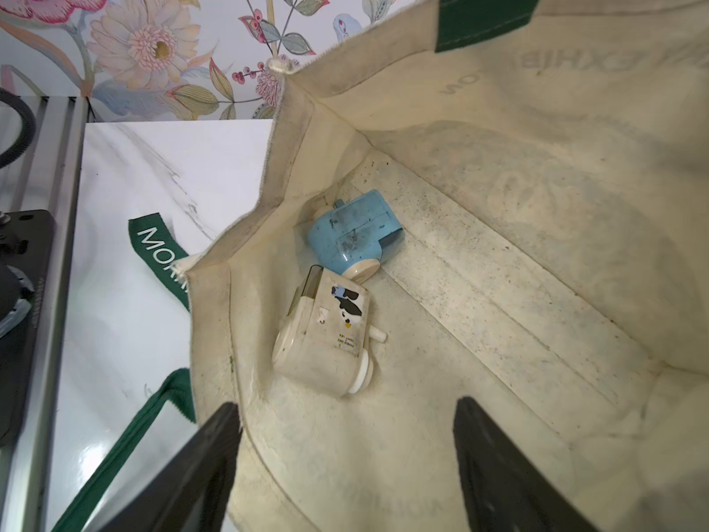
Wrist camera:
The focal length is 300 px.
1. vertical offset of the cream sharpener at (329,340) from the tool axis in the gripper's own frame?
down: 7 cm
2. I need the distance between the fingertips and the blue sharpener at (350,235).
roughly 20 cm
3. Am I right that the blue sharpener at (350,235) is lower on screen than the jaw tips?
no
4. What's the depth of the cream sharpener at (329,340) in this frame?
roughly 23 cm
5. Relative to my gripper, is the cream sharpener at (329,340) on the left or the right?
left
